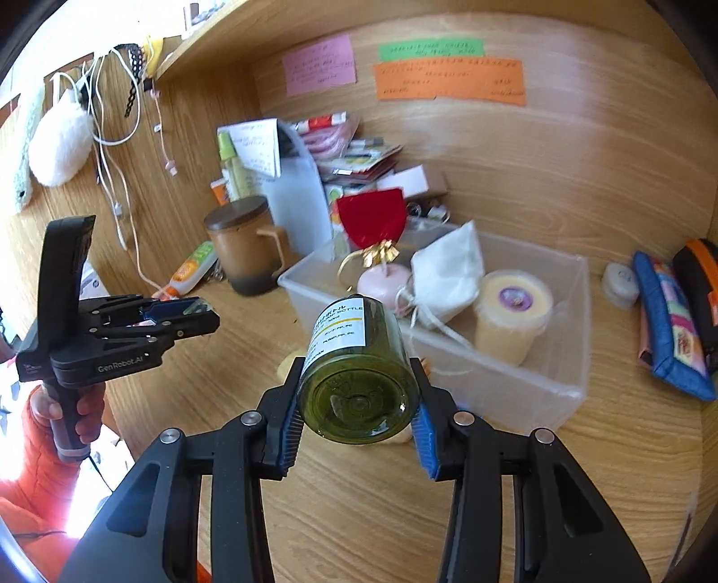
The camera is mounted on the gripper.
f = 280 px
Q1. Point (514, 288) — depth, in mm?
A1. About 199 mm from the camera.

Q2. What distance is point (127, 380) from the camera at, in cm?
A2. Looks like 26.2 cm.

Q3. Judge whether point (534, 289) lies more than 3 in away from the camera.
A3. Yes.

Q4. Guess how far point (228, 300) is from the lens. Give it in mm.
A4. Somewhere near 362 mm.

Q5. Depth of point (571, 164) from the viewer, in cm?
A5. Depth: 23.3 cm.

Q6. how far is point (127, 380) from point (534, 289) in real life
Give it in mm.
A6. Best guess: 464 mm.

